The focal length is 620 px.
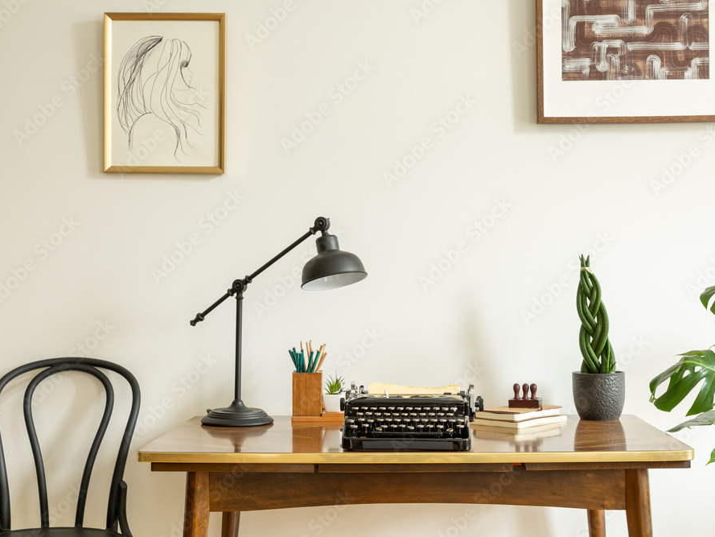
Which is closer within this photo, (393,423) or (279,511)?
(393,423)

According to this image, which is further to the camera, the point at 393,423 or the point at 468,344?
the point at 468,344

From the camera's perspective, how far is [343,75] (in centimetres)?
208

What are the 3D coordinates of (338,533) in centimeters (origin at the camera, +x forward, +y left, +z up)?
(204, 6, -86)

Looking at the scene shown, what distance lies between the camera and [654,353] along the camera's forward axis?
201cm

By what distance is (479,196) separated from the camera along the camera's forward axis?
6.75 ft

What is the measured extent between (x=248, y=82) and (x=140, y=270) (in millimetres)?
720

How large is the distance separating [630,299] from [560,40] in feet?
2.88

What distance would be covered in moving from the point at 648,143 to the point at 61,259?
77.8 inches

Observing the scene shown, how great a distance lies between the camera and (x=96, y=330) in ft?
6.82

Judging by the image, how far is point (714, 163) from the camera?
2.02 m

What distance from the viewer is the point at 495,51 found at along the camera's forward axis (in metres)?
2.06

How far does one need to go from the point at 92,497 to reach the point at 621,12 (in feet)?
7.69

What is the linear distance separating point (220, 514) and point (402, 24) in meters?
1.72

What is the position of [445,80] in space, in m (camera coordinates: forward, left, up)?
(2.07, -0.29, 0.63)

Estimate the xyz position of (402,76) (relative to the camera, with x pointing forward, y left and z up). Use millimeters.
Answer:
(2079, -151, 638)

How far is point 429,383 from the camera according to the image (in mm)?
2035

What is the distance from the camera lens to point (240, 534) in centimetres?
204

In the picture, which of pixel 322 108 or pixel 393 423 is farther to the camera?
pixel 322 108

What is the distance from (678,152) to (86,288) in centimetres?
200

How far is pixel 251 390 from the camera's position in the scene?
2.05 m
